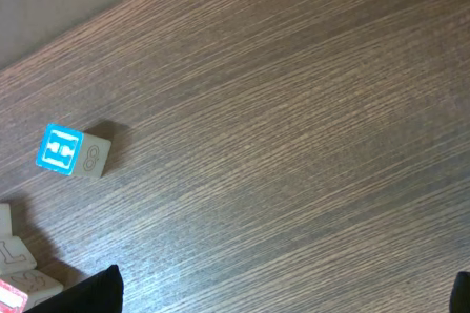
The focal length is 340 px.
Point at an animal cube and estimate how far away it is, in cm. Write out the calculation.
Position in the image: (74, 151)
Opposite edges: (66, 175), (79, 133)
Apparent size = √((79 − 66)² + (175 − 133)²) = 44 px
Physical size ≈ 3.0 cm
Depth = focal length × physical size ÷ apparent size = 340 × 3.0 ÷ 44 = 23.2 cm
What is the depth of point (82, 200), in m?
0.26
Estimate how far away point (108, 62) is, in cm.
26.7
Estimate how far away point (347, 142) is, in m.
0.23
